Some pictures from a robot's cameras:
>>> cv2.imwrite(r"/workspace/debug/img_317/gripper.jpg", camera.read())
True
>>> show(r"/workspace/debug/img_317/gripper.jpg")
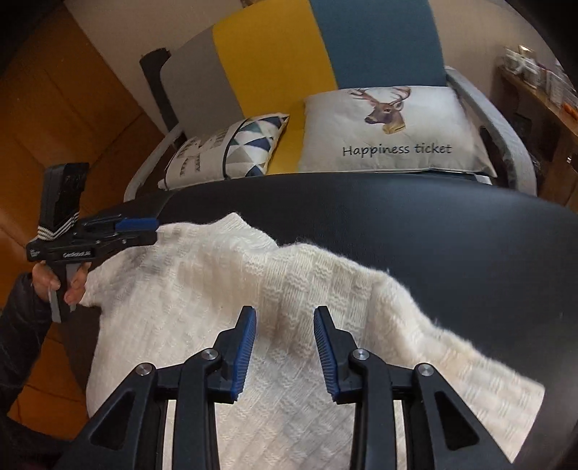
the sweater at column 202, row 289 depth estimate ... 245 millimeters
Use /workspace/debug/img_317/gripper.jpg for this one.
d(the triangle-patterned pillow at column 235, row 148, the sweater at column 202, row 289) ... 521 millimeters
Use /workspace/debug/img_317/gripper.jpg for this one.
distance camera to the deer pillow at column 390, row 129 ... 426 millimeters
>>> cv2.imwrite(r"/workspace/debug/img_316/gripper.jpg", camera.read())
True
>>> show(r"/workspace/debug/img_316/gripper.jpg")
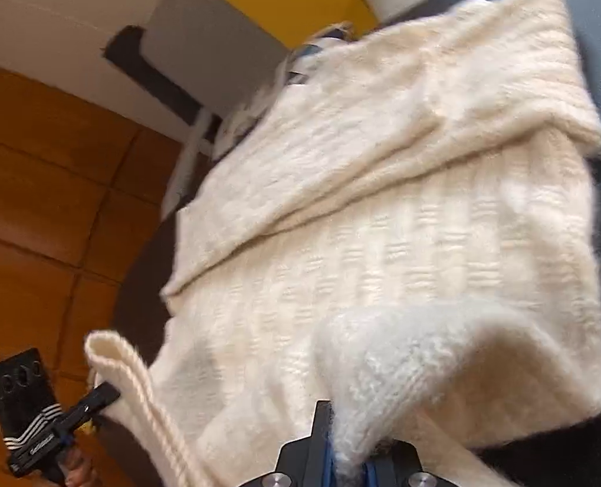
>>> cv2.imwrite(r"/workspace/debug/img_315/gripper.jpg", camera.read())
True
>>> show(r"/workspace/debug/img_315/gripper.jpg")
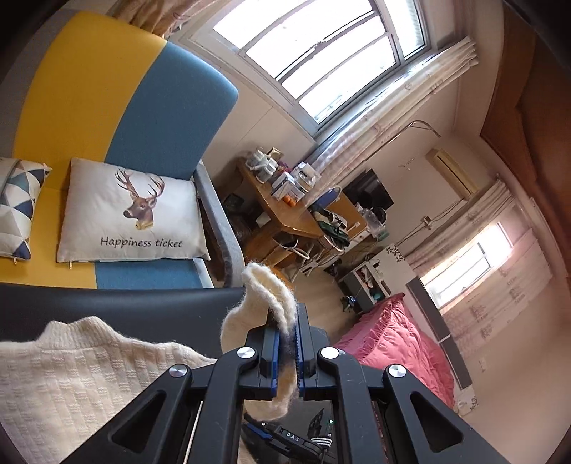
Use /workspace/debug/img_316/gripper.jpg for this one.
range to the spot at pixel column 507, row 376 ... 102 millimeters
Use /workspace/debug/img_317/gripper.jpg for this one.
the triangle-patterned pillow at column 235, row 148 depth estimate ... 617 millimeters
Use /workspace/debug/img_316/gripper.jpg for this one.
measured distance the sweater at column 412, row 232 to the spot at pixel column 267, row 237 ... 150 millimeters
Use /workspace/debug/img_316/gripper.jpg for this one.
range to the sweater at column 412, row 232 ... 185 millimeters
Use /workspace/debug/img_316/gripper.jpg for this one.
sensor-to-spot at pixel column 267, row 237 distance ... 308 millimeters
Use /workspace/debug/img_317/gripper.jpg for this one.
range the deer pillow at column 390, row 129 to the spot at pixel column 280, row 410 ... 566 millimeters
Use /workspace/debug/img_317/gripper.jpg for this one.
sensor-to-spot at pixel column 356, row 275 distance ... 176 millimeters
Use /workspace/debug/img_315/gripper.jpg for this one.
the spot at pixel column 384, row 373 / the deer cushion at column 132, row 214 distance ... 662 millimeters
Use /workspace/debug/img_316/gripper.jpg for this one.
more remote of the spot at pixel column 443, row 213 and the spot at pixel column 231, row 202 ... The spot at pixel column 231, row 202
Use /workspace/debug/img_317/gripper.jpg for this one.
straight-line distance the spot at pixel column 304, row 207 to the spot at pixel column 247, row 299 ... 140 millimeters
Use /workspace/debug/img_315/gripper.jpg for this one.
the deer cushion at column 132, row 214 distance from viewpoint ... 509 millimeters
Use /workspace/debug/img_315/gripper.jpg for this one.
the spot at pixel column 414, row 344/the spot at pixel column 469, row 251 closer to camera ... The spot at pixel column 414, row 344
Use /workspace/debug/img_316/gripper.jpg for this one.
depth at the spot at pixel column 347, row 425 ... 93 millimeters
